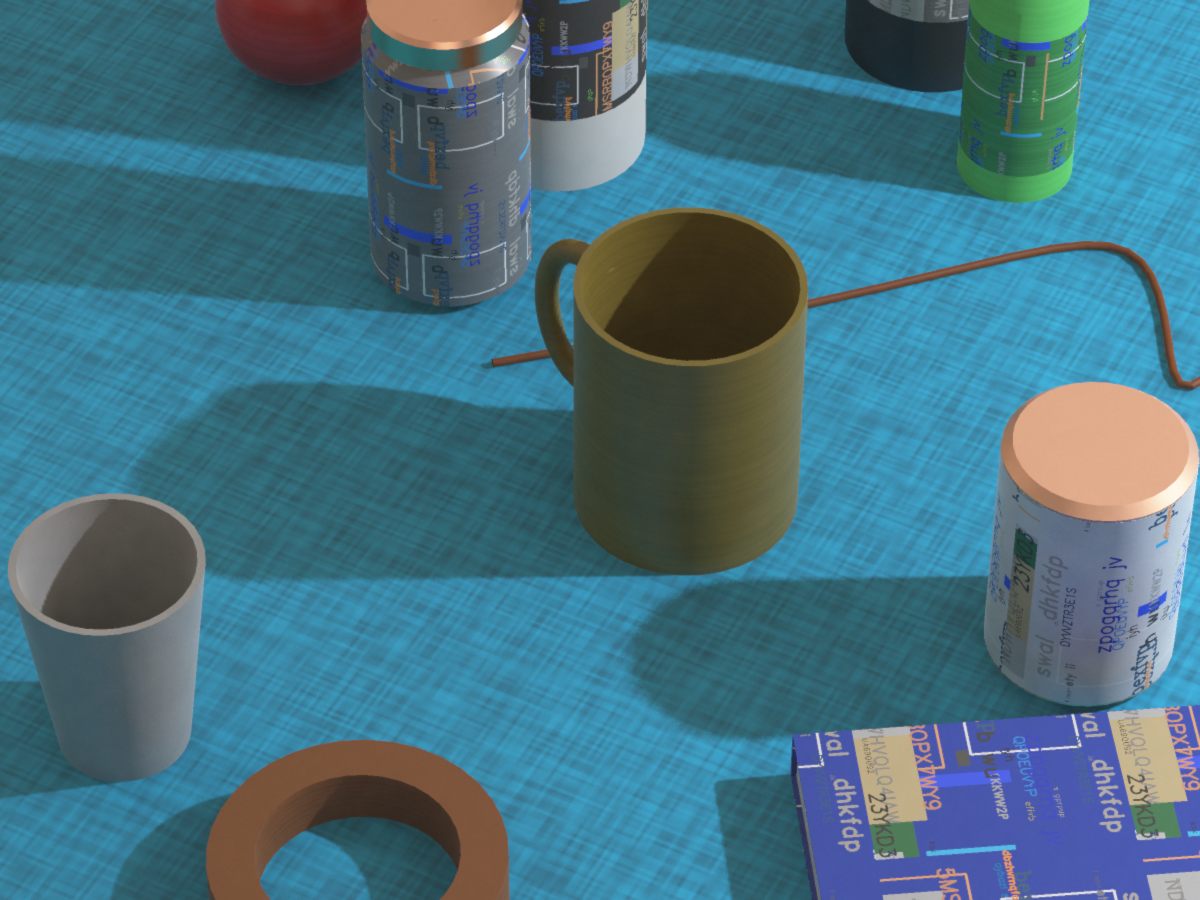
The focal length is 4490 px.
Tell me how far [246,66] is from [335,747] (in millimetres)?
411

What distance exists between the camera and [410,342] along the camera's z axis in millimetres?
1878

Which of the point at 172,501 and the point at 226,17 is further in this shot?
the point at 226,17

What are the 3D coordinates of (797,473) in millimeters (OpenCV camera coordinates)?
(79, 9, 1791)

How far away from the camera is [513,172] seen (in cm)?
185.1

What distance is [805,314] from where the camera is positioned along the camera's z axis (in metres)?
1.731

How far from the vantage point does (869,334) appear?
1.882 m

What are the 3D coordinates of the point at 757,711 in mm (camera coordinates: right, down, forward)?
(61, 101, 1731)

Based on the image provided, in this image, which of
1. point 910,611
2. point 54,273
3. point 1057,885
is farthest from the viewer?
point 54,273

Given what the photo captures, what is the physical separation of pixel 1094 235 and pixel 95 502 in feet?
1.587

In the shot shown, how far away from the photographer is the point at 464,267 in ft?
6.135

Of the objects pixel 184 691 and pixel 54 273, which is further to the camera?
pixel 54 273

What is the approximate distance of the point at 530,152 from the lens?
1.870 meters

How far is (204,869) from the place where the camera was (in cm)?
167.4

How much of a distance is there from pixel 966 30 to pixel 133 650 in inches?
21.03

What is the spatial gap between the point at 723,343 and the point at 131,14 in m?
0.375

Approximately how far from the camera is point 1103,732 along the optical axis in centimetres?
169.3

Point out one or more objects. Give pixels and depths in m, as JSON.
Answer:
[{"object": "cup", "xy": [113, 584], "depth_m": 1.706}]
